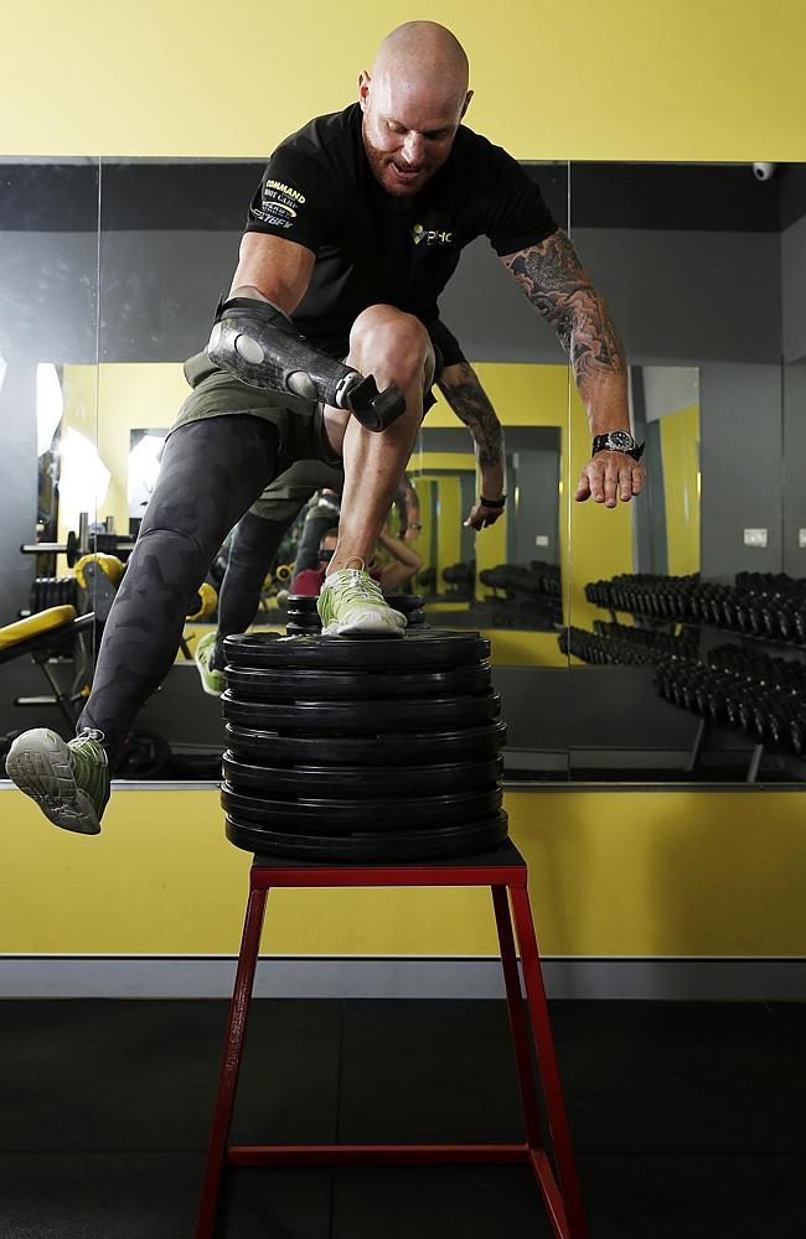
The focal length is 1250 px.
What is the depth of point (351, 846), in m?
1.646
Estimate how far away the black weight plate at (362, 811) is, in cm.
165.4
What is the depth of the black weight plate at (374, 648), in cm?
168.7
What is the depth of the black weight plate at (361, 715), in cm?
167.5
